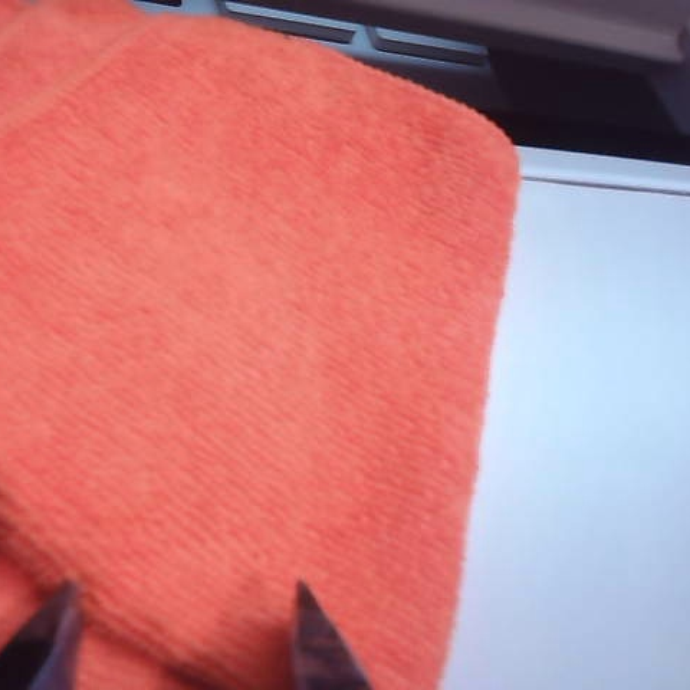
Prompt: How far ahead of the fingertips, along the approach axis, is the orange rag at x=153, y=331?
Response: 5.5 cm from the fingertips.

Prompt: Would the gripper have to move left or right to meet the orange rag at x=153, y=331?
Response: My answer: left.

